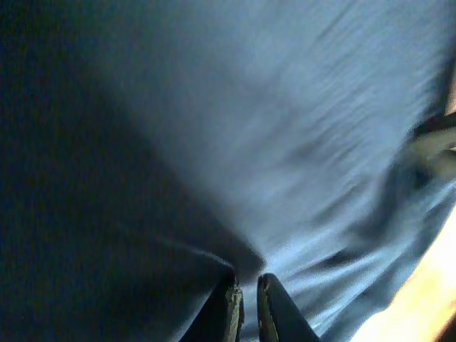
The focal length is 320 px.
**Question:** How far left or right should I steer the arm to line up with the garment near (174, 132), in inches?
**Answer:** About 0.9 in left.

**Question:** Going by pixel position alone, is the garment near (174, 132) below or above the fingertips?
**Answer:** The garment near (174, 132) appears above the fingertips in the image.

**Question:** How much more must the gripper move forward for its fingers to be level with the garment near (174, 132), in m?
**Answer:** Approx. 0.023 m.

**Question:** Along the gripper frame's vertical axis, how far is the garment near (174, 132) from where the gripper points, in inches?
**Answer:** Move 1.6 in up.

